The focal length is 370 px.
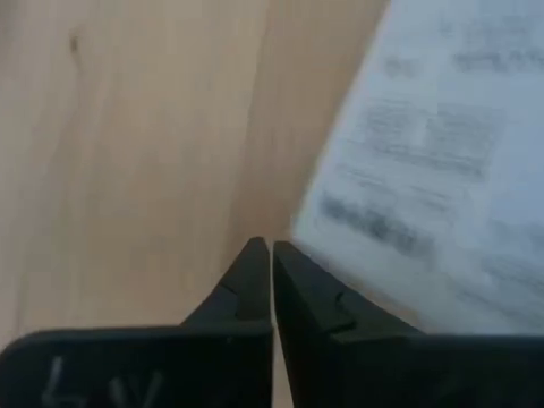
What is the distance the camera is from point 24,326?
0.113 metres

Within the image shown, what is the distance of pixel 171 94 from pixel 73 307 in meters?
0.076

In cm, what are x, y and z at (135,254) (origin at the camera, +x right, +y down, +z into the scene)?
(-4.4, 1.6, 11.5)

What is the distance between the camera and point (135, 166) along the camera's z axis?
4.55 inches

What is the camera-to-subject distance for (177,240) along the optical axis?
4.60 inches

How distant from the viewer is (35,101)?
0.114 metres

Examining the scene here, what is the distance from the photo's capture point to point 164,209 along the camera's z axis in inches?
4.59

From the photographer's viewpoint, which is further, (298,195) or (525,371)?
(298,195)

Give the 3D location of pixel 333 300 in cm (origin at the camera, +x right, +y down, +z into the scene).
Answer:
(1.2, 1.9, 7.2)

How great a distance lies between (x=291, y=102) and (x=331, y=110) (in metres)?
0.013

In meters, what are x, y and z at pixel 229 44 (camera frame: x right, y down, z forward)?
(-0.014, -0.052, 0.119)

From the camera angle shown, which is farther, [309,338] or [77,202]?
[77,202]

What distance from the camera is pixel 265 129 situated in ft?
0.390

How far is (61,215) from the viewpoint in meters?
0.113

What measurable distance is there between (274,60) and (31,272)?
0.106m

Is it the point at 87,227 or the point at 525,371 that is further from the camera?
the point at 87,227

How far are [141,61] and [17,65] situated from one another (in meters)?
0.042

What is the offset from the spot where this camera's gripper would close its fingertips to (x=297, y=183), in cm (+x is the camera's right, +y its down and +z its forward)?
(0.8, -2.5, 0.9)

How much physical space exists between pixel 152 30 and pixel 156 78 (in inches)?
0.66

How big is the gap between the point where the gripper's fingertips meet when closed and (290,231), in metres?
0.013

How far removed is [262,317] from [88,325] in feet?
0.264

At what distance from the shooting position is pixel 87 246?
114 millimetres

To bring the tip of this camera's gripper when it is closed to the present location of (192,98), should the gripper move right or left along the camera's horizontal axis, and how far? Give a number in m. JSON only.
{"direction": "left", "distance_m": 0.026}

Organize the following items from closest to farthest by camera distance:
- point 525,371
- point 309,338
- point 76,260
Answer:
point 525,371 → point 309,338 → point 76,260

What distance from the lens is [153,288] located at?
0.380 feet

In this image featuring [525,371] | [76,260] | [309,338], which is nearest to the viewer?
[525,371]
